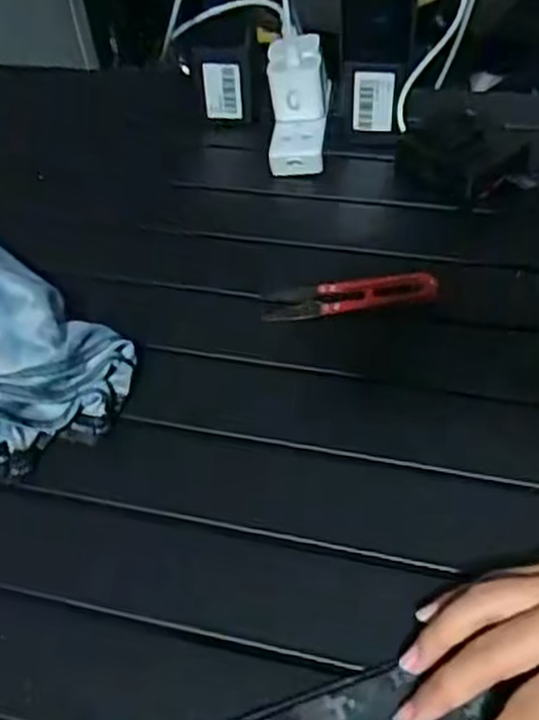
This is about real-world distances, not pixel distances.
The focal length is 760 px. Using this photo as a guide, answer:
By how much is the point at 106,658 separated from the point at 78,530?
0.238 feet

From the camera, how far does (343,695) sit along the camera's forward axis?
34.1 centimetres

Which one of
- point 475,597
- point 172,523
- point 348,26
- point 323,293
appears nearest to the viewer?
point 475,597

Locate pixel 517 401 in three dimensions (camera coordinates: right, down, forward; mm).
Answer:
(278, 47, 860)

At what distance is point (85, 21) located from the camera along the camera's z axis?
1.124 m

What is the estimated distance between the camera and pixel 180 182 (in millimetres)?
635

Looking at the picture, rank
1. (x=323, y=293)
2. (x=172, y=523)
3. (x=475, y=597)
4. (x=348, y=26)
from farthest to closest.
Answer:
(x=348, y=26) → (x=323, y=293) → (x=172, y=523) → (x=475, y=597)

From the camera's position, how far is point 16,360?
0.430 meters

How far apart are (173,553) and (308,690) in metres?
0.099

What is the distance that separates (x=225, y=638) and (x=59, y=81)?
486 mm

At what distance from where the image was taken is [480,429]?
83.9cm

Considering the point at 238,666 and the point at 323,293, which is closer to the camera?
the point at 238,666

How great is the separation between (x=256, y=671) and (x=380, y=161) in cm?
41.3

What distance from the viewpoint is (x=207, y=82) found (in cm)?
63.1

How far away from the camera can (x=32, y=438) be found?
432 millimetres

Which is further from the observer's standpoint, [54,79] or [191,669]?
[54,79]

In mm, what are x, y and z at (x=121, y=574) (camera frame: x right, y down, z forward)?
(-78, 113, 399)

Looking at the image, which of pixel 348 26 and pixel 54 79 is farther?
pixel 348 26

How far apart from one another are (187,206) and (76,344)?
25.2 cm

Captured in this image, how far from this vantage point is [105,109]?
0.633 metres

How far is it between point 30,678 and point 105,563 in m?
0.065

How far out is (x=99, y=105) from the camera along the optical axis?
0.634 m

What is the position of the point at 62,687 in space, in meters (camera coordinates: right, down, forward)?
(-0.099, 0.156, 0.361)
